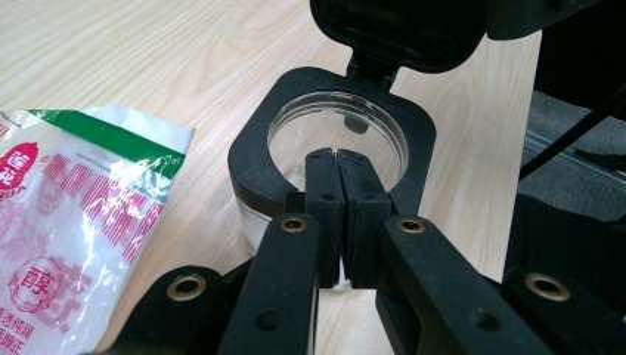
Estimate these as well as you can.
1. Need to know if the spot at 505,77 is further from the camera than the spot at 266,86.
Yes.
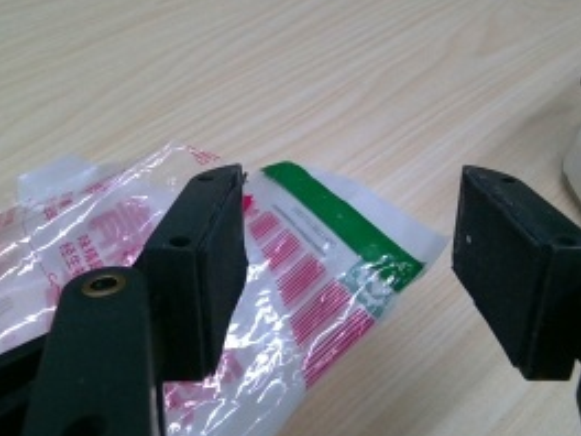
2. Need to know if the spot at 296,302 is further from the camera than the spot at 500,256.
Yes.
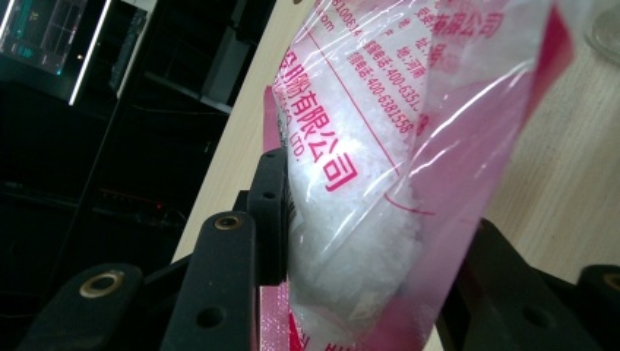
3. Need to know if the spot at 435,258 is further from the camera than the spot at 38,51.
No.
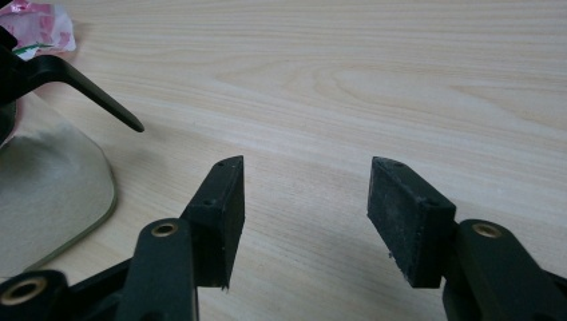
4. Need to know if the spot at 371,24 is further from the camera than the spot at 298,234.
Yes.
